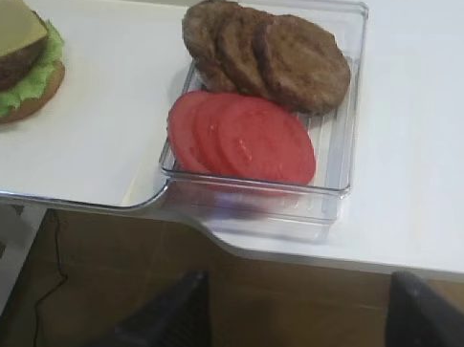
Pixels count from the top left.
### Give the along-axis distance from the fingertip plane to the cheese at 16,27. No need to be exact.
Something like 12 in.

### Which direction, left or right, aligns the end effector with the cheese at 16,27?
I'm going with left.

